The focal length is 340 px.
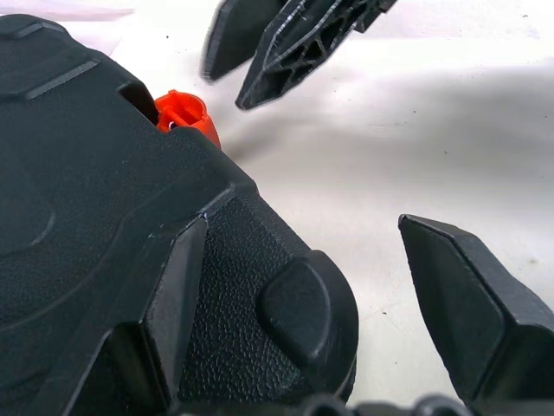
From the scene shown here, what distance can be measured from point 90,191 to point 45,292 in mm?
36

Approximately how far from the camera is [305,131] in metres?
0.190

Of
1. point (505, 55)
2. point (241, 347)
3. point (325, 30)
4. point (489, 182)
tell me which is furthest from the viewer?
point (505, 55)

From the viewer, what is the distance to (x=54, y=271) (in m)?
0.100

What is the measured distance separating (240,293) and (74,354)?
0.045 metres

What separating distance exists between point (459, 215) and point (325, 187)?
0.065 m

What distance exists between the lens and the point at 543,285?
141 millimetres

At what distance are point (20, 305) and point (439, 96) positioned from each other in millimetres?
227

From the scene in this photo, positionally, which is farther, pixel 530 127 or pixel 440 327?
pixel 530 127

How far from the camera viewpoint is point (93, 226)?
109 mm

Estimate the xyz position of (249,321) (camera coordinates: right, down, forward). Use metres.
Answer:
(-0.007, 0.030, 0.090)

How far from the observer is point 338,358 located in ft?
0.282

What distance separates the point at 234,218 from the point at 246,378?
0.046 meters

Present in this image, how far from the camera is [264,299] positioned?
0.302 ft

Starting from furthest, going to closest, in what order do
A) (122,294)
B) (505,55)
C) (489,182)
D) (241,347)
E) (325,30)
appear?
(505,55), (489,182), (325,30), (241,347), (122,294)

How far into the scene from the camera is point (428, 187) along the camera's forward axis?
0.558 feet

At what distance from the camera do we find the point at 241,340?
3.46 inches

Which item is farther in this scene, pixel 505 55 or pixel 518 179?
pixel 505 55

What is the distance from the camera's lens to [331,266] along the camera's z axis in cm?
10.1

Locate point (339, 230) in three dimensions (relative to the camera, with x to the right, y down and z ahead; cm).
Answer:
(2.9, 1.0, 15.6)

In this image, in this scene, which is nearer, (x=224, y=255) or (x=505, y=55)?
(x=224, y=255)

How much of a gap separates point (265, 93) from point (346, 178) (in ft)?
0.200

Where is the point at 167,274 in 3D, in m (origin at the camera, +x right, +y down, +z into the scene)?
(-0.022, 0.013, 0.070)
